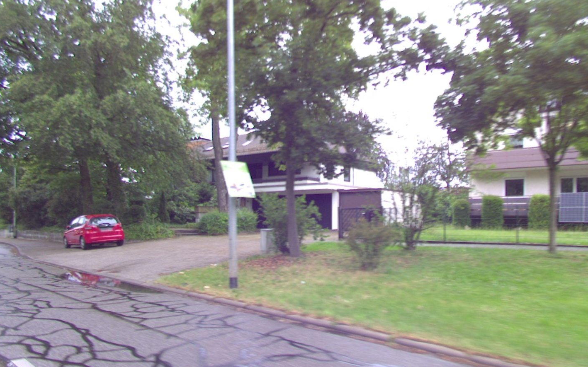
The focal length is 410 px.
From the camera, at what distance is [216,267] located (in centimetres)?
1166

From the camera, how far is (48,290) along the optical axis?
9133mm

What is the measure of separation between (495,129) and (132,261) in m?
12.3

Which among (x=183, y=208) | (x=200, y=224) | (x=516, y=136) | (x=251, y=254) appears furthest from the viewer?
(x=183, y=208)

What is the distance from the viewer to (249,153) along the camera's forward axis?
118 ft

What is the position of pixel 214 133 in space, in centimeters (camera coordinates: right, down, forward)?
(-473, -290, 2551)

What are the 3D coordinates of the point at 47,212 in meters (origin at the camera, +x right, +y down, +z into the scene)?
(-17.10, 1.99, 30.27)

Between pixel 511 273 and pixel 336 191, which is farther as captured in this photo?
pixel 336 191

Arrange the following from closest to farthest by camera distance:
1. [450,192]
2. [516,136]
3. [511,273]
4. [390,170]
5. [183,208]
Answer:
[511,273]
[516,136]
[450,192]
[390,170]
[183,208]

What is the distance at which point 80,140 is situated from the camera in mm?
16987

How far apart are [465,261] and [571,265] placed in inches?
89.7

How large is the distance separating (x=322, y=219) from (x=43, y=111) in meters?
14.7

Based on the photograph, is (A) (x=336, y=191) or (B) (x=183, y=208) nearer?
(A) (x=336, y=191)

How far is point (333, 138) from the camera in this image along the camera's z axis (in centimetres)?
1016

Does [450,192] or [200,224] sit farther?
[200,224]

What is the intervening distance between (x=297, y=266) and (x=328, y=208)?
14.4 metres

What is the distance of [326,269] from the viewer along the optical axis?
10.0 meters

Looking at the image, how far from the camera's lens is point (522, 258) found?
9774 mm

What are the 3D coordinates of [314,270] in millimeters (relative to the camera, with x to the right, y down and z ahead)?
(516, 2062, 9969)

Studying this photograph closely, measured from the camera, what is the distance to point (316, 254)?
12140 mm

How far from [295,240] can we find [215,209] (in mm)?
15801

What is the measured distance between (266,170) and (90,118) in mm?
20056

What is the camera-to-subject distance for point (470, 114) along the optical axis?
397 inches
